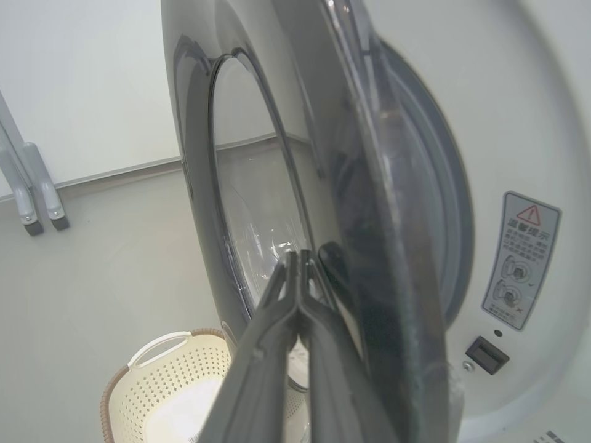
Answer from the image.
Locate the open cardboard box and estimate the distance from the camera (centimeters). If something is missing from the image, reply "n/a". n/a
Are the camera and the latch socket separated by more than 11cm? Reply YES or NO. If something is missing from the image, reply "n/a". YES
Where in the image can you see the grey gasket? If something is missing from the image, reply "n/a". (448, 203)
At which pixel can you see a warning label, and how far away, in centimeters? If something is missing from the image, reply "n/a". (522, 259), 15.9cm
